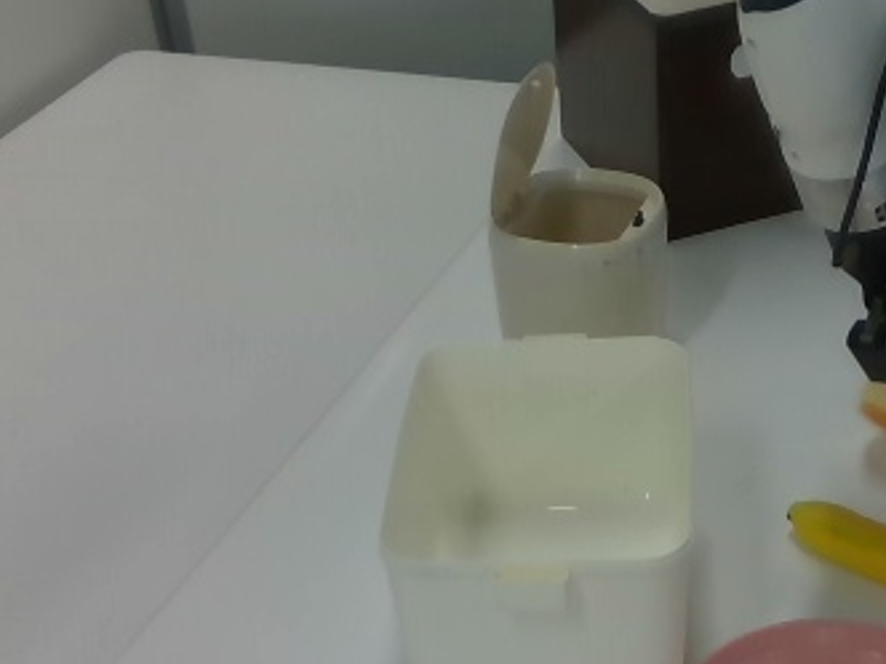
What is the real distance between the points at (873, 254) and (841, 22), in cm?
18.2
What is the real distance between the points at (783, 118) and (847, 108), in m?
0.040
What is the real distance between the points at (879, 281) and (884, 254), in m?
0.025
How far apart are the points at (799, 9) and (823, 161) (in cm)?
11.0
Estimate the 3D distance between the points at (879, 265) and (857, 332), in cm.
4.8
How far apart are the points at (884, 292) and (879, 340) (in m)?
0.032
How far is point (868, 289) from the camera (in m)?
1.065
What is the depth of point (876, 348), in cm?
106.2
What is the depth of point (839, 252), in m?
1.053
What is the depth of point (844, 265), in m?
1.063
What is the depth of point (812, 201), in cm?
101.0
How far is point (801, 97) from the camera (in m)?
0.932
